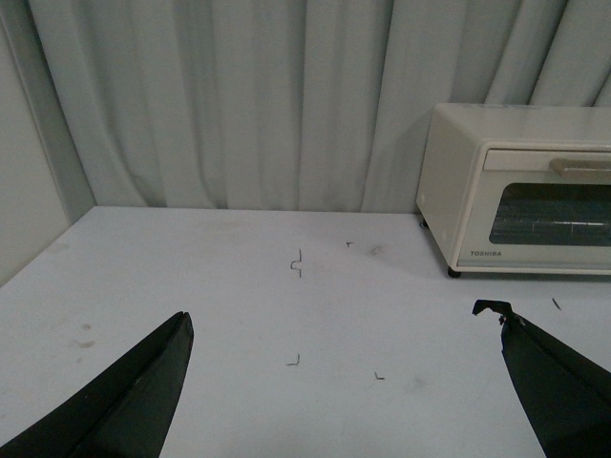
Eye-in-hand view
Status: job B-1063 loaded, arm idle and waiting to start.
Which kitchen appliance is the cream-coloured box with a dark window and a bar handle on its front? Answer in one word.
Oven

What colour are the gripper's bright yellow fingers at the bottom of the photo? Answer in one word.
Black

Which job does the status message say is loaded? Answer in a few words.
Job B-1063

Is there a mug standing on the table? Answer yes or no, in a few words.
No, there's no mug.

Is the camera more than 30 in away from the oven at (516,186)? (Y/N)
N

